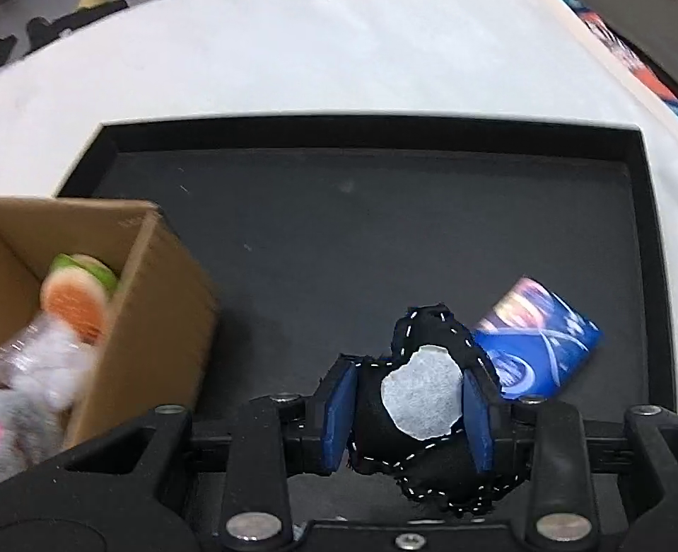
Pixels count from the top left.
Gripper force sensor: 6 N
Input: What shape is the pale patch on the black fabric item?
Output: The pale patch is roughly round.
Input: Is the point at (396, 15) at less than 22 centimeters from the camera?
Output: No.
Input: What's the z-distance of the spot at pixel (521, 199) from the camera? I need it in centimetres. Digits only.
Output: 31.7
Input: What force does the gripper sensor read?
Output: 6 N
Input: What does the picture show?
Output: A gripper holds a black stitched fabric object over a dark tray, with a blue packet and a cardboard box of soft-looking items nearby.
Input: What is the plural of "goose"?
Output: Geese
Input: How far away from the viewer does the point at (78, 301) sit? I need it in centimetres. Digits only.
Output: 27.5
